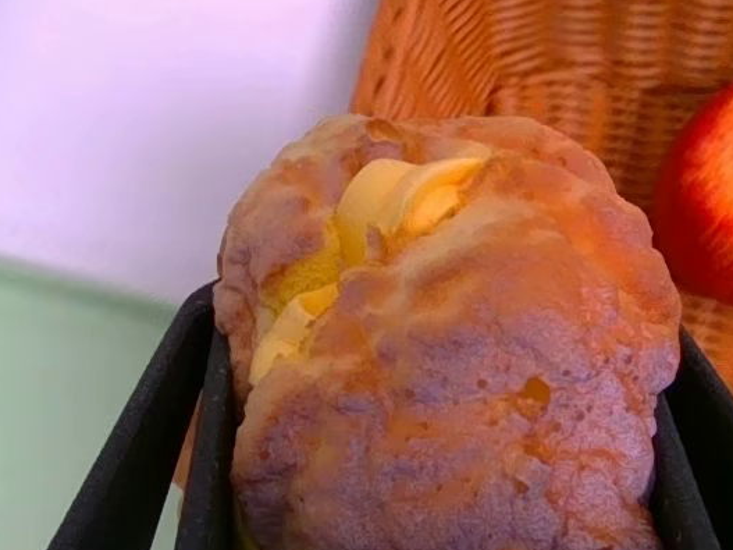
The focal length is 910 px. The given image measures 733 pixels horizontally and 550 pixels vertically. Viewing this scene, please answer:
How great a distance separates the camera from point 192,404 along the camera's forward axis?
0.12 m

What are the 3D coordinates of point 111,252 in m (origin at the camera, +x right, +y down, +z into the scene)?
(-0.105, -0.009, 0.371)

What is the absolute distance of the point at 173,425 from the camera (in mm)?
115

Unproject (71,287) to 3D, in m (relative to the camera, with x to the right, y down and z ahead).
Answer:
(-0.121, 0.005, 0.364)

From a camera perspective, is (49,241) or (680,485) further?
(49,241)

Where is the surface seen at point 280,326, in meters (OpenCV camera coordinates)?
(-0.011, 0.007, 0.114)

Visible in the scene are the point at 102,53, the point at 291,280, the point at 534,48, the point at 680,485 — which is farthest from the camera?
the point at 102,53

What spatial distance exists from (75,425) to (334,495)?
276 mm

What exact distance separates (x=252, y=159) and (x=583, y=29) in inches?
5.58

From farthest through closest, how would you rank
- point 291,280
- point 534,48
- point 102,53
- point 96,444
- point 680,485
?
point 102,53, point 534,48, point 96,444, point 291,280, point 680,485

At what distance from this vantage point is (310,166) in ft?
0.42

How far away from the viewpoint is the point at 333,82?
39.7 centimetres

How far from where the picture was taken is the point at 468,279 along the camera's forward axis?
10.2 cm

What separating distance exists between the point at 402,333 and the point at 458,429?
1.2 centimetres

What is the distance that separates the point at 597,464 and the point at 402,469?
2.1 centimetres

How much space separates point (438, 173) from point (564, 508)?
0.05 m

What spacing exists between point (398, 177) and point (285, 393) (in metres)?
0.04

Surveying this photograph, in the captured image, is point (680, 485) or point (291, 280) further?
point (291, 280)

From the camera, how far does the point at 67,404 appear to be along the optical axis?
34.9cm

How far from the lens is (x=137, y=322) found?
0.36m

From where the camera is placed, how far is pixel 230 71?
399 millimetres

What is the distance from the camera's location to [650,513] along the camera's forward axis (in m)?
0.10

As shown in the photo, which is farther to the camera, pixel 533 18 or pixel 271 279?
pixel 533 18
